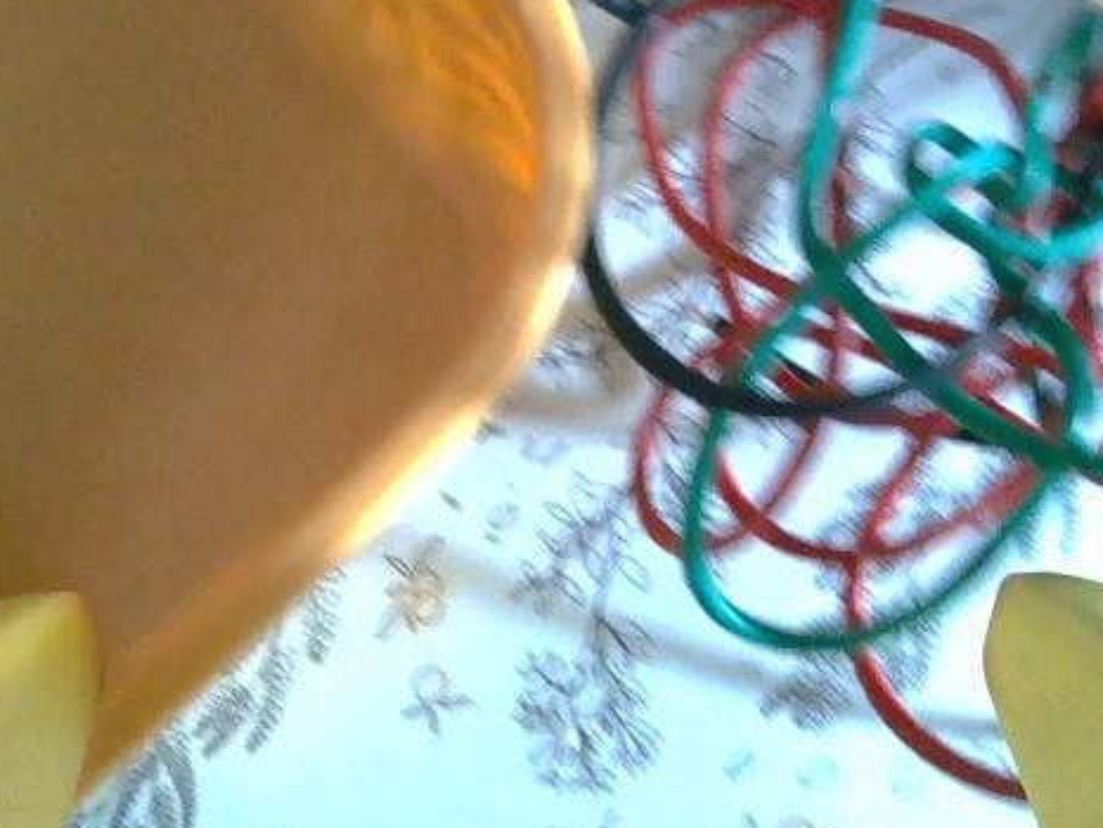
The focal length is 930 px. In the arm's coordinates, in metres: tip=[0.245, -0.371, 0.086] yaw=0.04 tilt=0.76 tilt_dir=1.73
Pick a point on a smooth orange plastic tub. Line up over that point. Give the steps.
Smooth orange plastic tub: at (173, 133)
Where the gripper would land: (582, 610)
Gap right in the image ≈ -0.079 m
Gap up in the image ≈ 0.091 m
Image right, in the arm's axes = (cos(yaw), sin(yaw)) = (cos(0.04), sin(0.04)) = (0.999, 0.040)
Image up, in the arm's axes = (-sin(yaw), cos(yaw)) = (-0.040, 0.999)
Move = gap right × image right + gap up × image up = -0.079 × (0.999, 0.040) + 0.091 × (-0.040, 0.999) = (-0.083, 0.088) m
Goal = tip + move = (0.245, -0.371) + (-0.083, 0.088) = (0.162, -0.283) m
Length of the move = √((-0.083)² + 0.088²) = 0.121 m
Lined up to begin with (within 0.02 m)? 0.121 ≥ 0.02, so no
